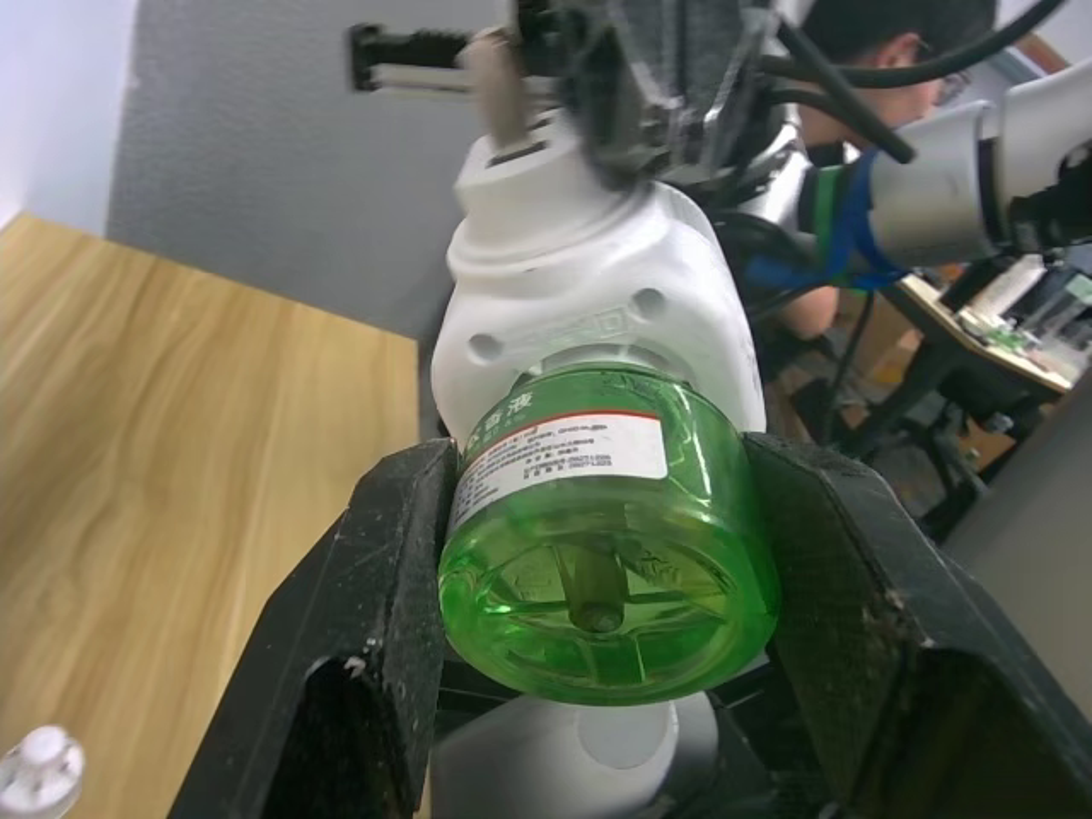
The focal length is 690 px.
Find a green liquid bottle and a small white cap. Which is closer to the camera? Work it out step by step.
Green liquid bottle: at (598, 546), depth ≈ 7.8 cm
Small white cap: at (38, 770), depth ≈ 23.5 cm
Comparison: 7.8 < 23.5
Closer: green liquid bottle
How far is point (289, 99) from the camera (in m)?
0.654
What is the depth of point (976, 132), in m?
0.269
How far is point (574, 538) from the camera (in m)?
0.078
